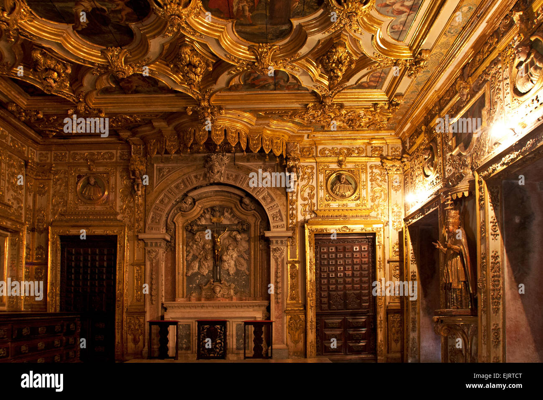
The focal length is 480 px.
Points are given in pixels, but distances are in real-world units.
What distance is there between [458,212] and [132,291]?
23.8 ft

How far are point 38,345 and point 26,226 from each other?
397 cm

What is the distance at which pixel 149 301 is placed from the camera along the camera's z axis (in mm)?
10938

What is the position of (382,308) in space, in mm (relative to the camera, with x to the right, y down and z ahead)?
(2511, 2445, 10930)

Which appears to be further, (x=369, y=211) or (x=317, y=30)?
(x=369, y=211)

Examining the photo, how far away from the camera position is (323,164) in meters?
11.6

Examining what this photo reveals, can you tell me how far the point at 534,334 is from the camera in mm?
5984

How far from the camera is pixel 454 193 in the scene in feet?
24.1

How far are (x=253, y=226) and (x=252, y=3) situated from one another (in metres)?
6.01

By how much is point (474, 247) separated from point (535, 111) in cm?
275

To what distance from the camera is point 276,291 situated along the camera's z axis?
11.0 metres

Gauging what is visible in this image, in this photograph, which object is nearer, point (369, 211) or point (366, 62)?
point (366, 62)

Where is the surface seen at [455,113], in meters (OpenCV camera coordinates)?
(2.96, -1.39, 7.75)

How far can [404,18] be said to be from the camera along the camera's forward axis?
22.5 ft

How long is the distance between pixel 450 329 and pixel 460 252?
1.15 metres

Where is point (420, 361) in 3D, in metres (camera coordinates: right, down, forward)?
(2.94, 3.17, 9.51)

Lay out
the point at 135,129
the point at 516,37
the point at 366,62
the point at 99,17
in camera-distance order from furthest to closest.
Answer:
1. the point at 135,129
2. the point at 366,62
3. the point at 99,17
4. the point at 516,37

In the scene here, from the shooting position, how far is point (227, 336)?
34.9ft

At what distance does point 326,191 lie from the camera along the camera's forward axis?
11.5 meters

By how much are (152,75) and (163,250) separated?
437 cm

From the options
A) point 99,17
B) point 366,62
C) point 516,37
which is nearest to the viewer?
point 516,37

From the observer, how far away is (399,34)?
732 centimetres
